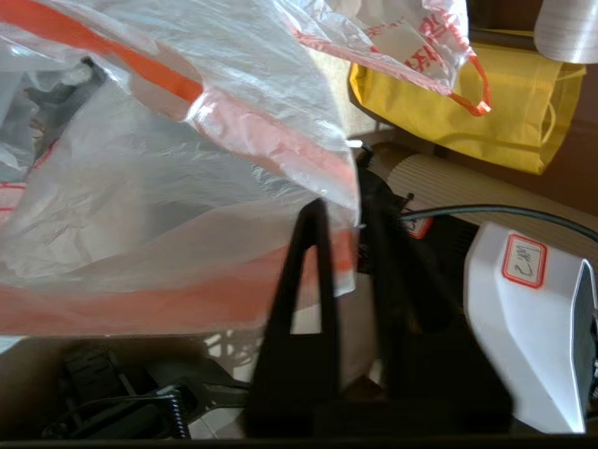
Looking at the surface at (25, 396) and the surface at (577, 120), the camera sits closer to the surface at (25, 396).
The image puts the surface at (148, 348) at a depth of 75.5 cm.
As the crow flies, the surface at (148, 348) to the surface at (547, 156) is 84.0 cm.
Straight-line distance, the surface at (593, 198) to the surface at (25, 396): 115.3 cm.
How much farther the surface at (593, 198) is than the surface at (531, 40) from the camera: 25.9 cm.
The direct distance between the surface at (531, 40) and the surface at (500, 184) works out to 28.3 cm.
